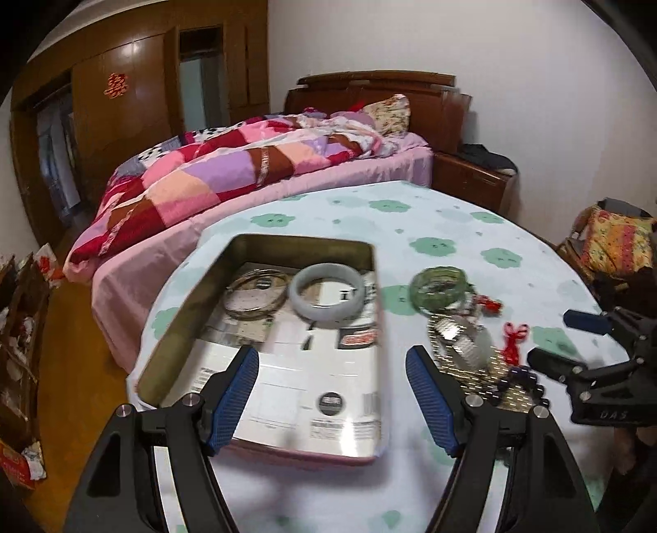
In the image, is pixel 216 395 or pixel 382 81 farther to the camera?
pixel 382 81

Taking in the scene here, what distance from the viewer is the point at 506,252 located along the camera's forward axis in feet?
0.996

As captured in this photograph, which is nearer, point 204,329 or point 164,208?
point 204,329

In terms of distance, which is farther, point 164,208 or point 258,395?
point 164,208

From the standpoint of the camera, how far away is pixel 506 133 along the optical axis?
3.928ft

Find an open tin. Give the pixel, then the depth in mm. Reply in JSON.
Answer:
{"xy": [197, 304], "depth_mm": 190}

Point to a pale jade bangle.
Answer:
(327, 299)

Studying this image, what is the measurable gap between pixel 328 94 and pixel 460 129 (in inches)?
51.91

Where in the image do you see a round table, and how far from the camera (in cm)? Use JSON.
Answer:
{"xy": [452, 230], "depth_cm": 34.4}

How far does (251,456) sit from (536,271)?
0.391m

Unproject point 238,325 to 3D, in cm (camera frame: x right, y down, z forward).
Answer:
(-8.3, 3.8, 21.2)

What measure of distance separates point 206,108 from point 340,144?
3084mm

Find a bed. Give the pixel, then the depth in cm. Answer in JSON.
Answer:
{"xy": [255, 172], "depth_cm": 83.5}

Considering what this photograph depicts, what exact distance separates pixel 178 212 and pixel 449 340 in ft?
2.642

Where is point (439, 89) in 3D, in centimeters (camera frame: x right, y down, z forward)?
(77.0, -138.1, 128.7)

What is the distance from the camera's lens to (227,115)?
2481 mm

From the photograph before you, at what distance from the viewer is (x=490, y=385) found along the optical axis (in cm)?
15.2

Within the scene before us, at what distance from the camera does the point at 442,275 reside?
0.245m

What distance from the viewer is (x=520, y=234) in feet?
1.108

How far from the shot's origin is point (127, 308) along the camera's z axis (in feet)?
1.955

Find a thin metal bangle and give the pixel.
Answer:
(256,295)

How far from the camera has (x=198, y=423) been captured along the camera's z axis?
0.063m
